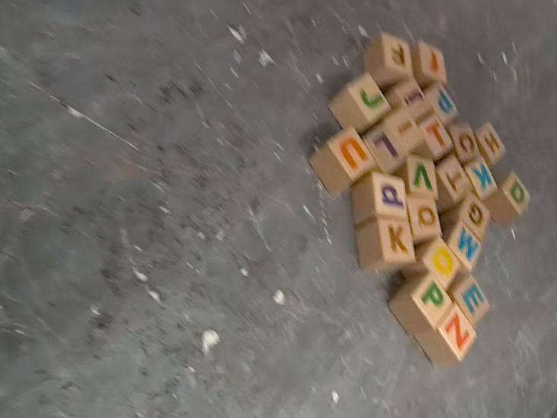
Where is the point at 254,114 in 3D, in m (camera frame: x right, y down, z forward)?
(-0.012, -0.061, 0.375)

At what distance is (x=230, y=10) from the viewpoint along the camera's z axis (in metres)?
0.396

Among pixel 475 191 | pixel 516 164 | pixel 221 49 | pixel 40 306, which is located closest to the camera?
pixel 40 306

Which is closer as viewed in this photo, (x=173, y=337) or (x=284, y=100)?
(x=173, y=337)

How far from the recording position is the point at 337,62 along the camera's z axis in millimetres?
430

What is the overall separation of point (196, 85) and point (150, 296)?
0.136m

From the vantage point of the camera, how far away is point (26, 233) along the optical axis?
11.36 inches

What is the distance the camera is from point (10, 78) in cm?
31.2

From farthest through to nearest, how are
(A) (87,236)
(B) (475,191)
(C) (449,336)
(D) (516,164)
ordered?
(D) (516,164), (B) (475,191), (C) (449,336), (A) (87,236)

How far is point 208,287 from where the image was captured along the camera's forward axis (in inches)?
12.55

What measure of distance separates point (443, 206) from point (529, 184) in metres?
0.166

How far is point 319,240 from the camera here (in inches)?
14.34

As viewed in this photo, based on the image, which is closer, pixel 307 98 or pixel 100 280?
pixel 100 280

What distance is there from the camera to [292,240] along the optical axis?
1.161 ft

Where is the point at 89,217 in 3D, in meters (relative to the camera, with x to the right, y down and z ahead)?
(-0.098, 0.005, 0.304)

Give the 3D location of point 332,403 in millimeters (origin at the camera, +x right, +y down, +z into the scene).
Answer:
(37, 119, 327)

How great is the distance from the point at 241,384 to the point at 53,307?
10.5 cm

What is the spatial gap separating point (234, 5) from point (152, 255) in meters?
0.190

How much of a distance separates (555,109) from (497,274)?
0.262 metres

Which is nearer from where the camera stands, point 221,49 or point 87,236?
point 87,236

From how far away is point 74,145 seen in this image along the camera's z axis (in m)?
0.314

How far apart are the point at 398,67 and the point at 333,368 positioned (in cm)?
23.2

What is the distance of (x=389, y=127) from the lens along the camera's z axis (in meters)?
0.390
